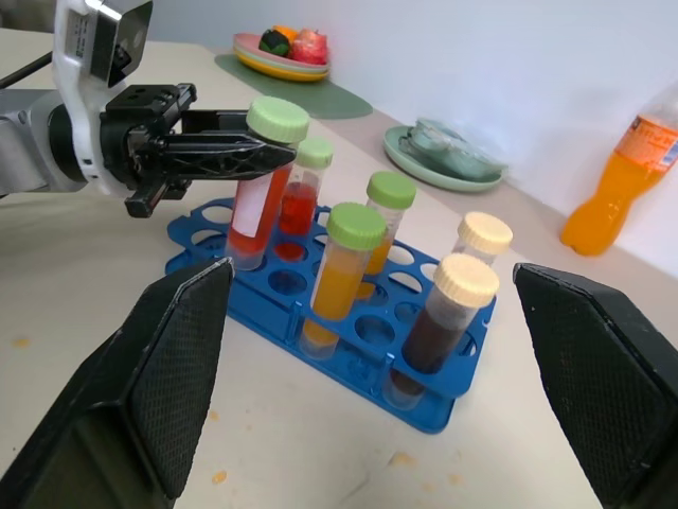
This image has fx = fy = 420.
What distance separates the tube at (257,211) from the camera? That's 10.5 inches.
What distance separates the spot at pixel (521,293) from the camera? That's 3.9 inches.
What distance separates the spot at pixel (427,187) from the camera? That's 23.6 inches.
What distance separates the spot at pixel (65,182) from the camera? That's 9.8 inches.
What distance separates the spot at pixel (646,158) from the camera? That's 18.4 inches.
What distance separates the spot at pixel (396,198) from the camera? That's 11.1 inches.
